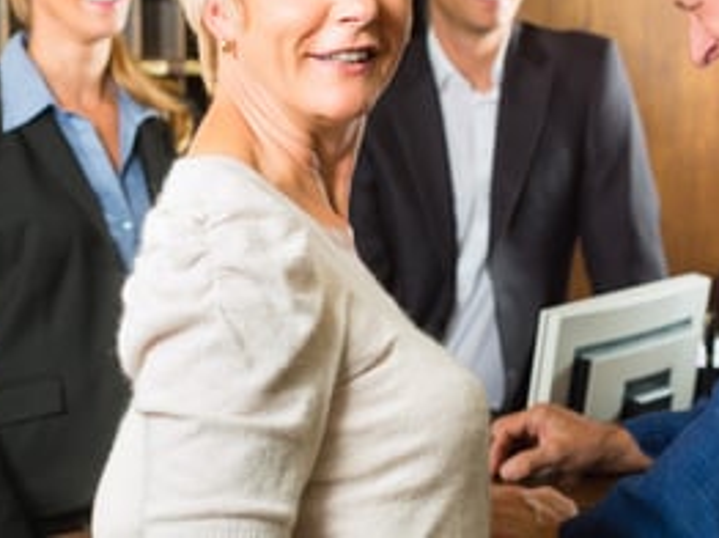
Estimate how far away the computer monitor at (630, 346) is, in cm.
219.3
